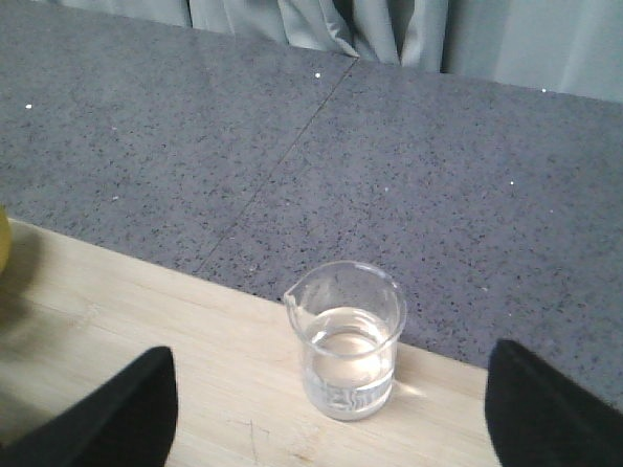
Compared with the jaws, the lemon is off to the left.
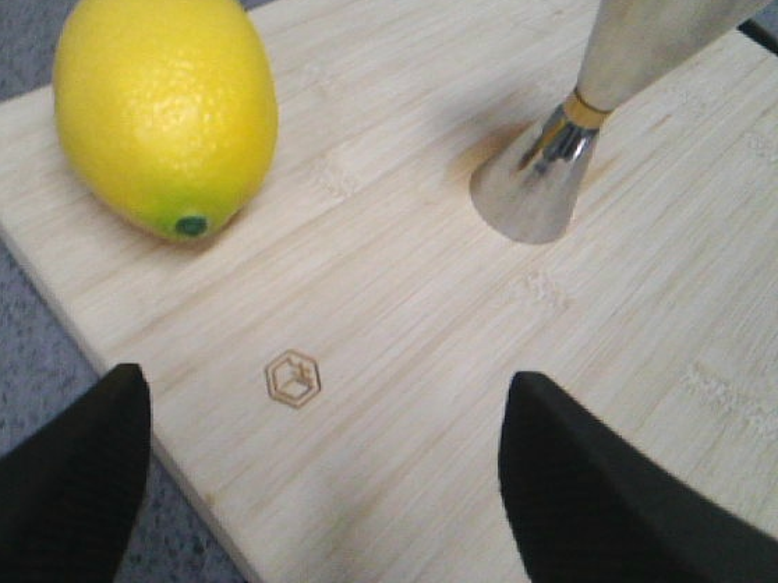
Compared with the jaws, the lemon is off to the left.
